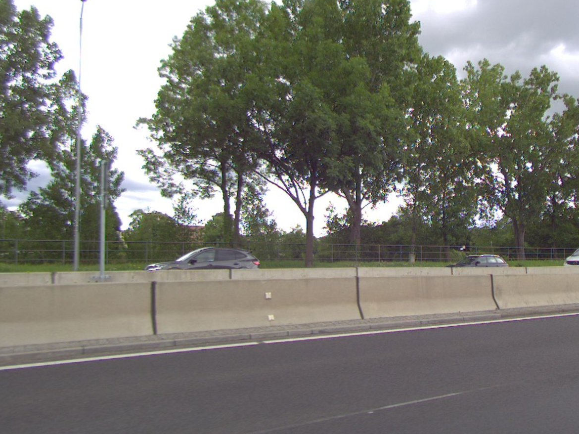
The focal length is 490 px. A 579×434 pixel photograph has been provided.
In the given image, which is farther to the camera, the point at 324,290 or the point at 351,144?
the point at 351,144

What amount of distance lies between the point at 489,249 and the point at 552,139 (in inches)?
499

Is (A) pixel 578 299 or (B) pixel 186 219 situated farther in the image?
(B) pixel 186 219

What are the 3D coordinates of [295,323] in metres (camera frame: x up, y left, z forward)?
(-1.67, -0.11, 7.95)

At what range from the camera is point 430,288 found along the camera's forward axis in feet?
31.3

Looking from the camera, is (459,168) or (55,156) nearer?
(55,156)

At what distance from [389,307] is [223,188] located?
82.7ft

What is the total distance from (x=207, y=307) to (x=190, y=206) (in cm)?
2895

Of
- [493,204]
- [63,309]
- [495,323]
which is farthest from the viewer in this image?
[493,204]

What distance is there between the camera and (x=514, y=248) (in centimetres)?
4554

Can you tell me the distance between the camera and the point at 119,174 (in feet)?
115

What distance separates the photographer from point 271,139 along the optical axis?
2565 cm

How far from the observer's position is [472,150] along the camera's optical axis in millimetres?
41297

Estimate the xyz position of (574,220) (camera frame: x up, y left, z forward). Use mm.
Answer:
(-317, -32473, 51621)

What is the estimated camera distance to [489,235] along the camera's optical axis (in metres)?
49.7

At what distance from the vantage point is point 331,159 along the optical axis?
873 inches

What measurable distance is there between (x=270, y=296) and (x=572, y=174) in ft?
173

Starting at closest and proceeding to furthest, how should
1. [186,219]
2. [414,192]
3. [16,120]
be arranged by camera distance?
[16,120]
[186,219]
[414,192]

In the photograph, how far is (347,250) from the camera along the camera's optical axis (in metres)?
36.2

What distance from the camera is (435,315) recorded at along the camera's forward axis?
883 centimetres

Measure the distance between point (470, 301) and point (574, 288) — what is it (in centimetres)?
383

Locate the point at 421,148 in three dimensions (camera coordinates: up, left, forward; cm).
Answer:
(501, -996, 3595)

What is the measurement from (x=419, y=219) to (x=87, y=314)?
3458cm
